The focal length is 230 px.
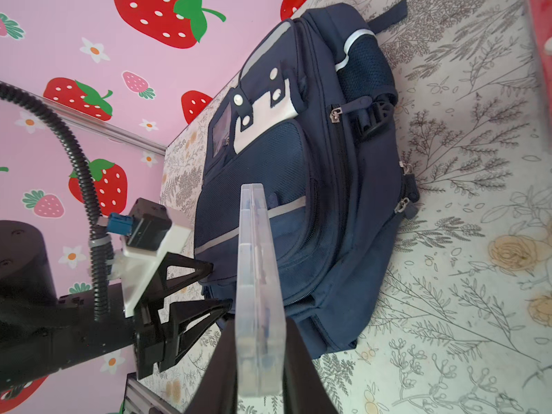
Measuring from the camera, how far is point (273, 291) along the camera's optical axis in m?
0.089

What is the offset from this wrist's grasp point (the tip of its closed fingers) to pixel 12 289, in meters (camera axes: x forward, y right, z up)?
(0.042, -0.160, -0.001)

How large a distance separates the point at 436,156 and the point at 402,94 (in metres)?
0.085

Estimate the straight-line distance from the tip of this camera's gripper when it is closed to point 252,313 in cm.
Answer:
1.9

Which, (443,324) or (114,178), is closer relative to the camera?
(443,324)

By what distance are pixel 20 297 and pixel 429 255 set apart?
0.328 meters

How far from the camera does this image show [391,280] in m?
0.252

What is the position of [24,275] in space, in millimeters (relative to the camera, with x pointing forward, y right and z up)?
(140, -163, -41)

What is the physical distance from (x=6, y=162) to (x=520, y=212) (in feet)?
3.335

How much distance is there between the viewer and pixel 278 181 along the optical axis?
0.255m

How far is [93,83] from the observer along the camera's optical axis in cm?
62.1

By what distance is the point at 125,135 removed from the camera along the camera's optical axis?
80.8 cm

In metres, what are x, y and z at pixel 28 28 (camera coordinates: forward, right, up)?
(0.482, -0.563, 0.379)

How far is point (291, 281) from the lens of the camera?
0.232 metres

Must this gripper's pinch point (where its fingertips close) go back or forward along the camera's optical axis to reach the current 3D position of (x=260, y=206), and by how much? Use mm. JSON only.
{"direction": "forward", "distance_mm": 45}

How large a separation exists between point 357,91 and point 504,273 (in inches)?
8.00

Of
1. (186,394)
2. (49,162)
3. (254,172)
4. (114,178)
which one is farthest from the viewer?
(114,178)

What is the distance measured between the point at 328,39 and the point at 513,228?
10.58 inches

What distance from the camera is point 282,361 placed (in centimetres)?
7.8

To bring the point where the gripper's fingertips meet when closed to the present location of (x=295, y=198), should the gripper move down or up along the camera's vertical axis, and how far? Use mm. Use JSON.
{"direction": "up", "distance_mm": 57}

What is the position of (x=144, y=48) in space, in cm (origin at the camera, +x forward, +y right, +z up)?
(54.4, -32.6, 36.6)

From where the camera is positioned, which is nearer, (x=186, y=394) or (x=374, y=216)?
(x=374, y=216)

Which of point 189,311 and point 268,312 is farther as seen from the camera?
point 189,311

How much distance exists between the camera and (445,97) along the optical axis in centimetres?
24.9

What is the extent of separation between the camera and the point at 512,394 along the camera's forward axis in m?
0.184

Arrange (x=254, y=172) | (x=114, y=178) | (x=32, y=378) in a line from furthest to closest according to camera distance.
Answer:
(x=114, y=178) → (x=254, y=172) → (x=32, y=378)

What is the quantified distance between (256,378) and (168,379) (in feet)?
1.956
